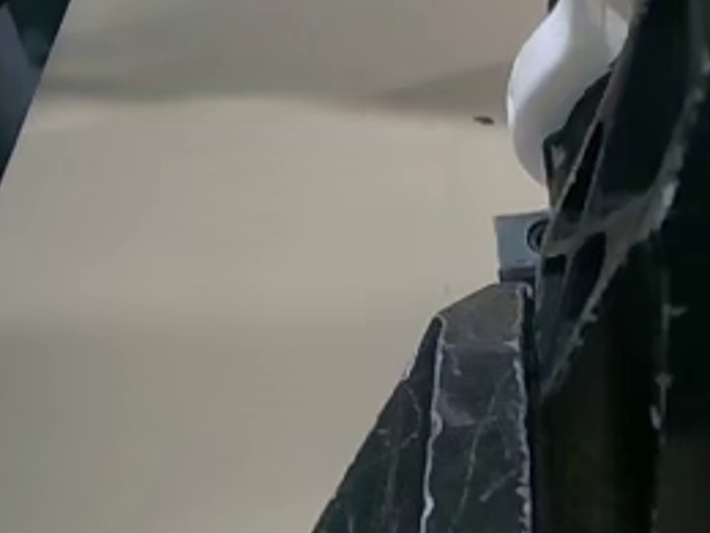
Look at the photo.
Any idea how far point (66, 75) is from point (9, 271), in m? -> Roughly 0.061 m.
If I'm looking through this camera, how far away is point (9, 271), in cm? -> 22.8 cm, roughly.
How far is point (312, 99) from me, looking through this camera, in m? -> Looks like 0.247 m.
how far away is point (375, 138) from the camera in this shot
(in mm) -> Roughly 236 mm.
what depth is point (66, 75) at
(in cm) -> It's about 26.8 cm away.
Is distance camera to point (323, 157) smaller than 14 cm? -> No.
